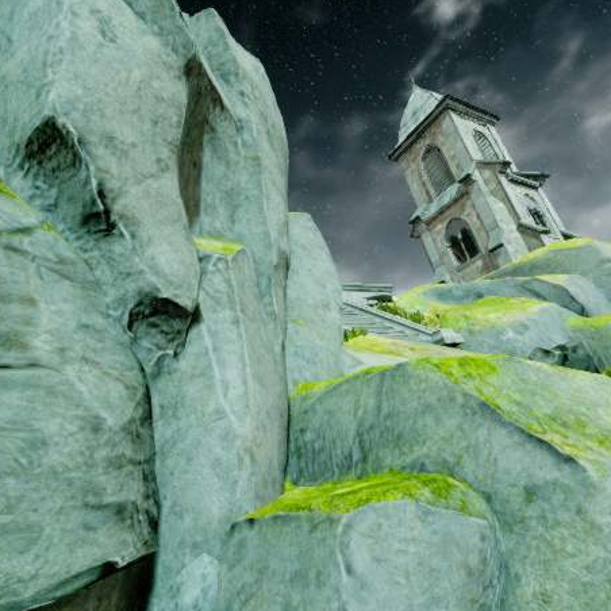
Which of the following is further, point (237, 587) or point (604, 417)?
point (604, 417)

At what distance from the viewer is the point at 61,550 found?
1936mm

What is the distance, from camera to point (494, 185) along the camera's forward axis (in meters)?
25.6

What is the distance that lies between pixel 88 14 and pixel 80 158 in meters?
1.06

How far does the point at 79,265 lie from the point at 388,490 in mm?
2086

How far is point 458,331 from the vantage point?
12908mm

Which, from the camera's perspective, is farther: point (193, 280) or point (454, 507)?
point (193, 280)

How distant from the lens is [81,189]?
250 centimetres

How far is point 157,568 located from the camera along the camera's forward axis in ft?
8.30

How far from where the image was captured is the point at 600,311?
46.8ft

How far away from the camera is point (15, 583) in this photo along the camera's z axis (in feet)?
5.87

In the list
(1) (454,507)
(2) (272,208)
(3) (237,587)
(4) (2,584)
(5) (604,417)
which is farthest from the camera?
(2) (272,208)

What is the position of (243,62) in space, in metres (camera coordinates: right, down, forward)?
(-0.79, -3.08, 5.38)

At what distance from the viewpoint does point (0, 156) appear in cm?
255

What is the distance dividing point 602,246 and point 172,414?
57.8ft

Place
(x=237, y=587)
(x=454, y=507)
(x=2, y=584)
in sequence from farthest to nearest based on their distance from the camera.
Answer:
(x=237, y=587) → (x=454, y=507) → (x=2, y=584)

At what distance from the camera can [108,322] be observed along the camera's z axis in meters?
2.51

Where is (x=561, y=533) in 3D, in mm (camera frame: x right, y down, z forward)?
(1291, 1149, 2266)

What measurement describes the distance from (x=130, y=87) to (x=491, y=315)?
12.0 metres

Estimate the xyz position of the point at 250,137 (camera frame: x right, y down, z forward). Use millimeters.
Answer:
(-592, -1801, 4558)

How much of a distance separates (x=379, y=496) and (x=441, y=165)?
29.8 meters

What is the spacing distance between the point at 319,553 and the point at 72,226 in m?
2.28

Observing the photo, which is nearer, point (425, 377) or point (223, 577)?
point (223, 577)
